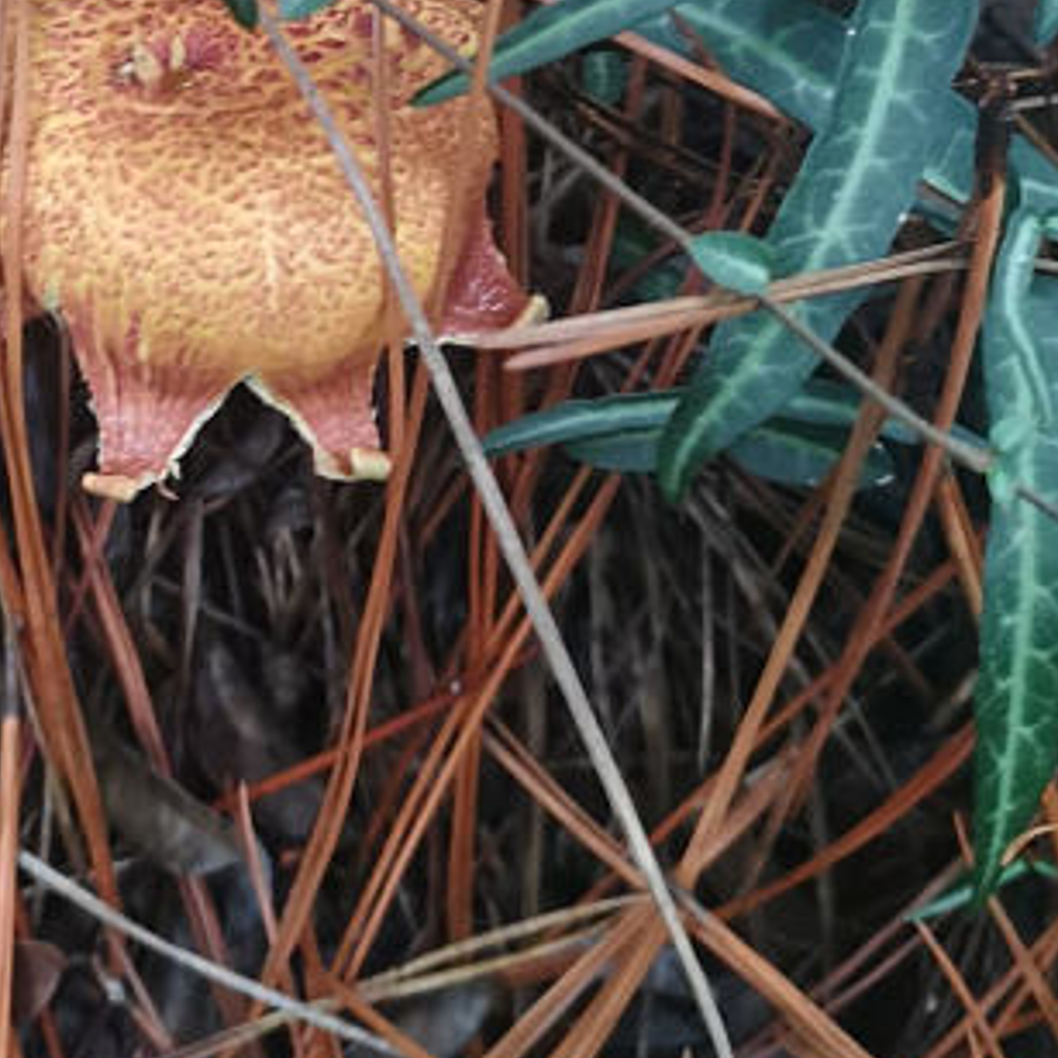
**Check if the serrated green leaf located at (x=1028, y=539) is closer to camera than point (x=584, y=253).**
yes

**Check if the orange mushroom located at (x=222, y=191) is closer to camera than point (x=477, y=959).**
yes

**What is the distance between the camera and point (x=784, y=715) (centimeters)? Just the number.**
28.9

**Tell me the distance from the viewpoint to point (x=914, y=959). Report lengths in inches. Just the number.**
11.8

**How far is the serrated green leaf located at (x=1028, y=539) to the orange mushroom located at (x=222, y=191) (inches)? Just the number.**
3.1

